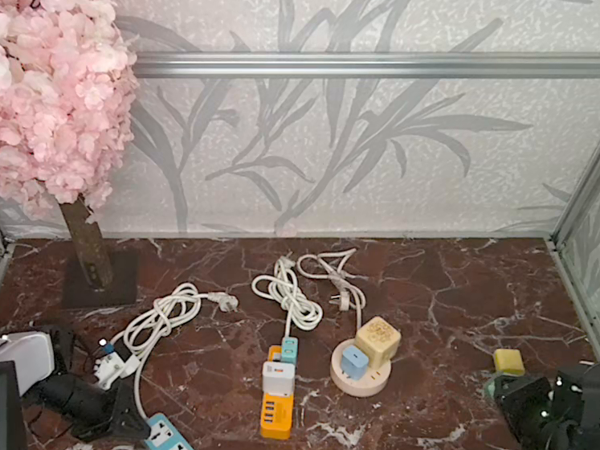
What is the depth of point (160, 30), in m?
0.936
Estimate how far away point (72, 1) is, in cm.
66.2
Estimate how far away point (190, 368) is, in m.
1.033
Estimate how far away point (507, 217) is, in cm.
124.2
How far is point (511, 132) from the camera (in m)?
1.093
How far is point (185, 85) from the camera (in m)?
1.015
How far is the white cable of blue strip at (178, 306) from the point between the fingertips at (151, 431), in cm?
26.1
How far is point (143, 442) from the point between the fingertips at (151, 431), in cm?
2.7
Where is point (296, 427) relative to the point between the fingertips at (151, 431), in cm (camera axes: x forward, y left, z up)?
4.7, -22.8, -0.5
